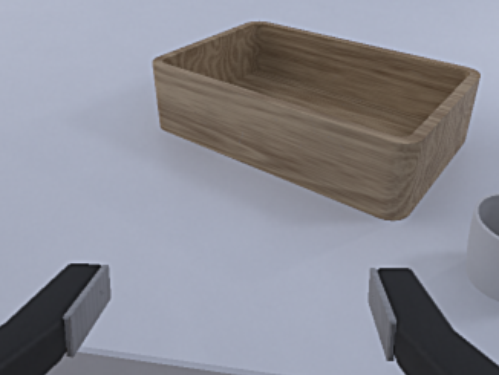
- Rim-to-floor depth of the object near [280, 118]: 5.3 centimetres
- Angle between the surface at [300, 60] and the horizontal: 90 degrees
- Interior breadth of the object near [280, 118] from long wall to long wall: 14.0 centimetres
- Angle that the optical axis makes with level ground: 36 degrees
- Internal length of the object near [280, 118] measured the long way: 22.5 centimetres
